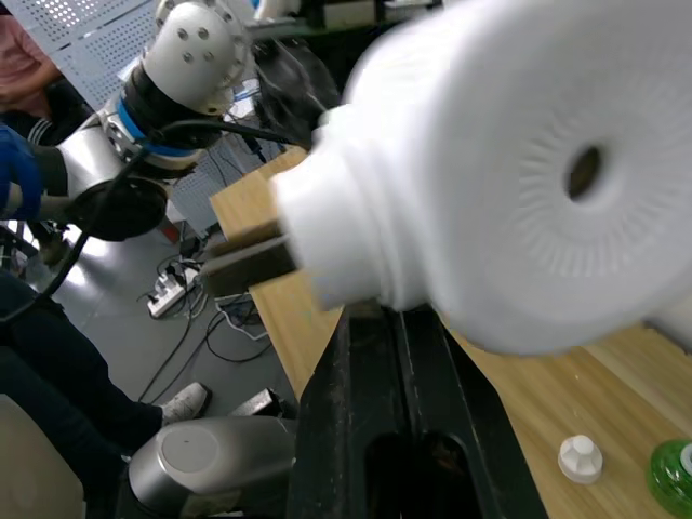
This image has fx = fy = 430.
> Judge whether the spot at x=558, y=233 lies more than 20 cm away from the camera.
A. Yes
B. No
B. No
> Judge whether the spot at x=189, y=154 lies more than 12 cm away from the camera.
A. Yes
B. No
A. Yes
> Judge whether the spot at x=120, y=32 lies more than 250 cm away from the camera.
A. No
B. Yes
A. No
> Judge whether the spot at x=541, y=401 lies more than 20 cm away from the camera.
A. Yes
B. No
A. Yes
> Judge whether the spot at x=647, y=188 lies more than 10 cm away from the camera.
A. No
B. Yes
A. No
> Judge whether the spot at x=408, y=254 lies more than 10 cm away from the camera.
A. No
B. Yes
A. No
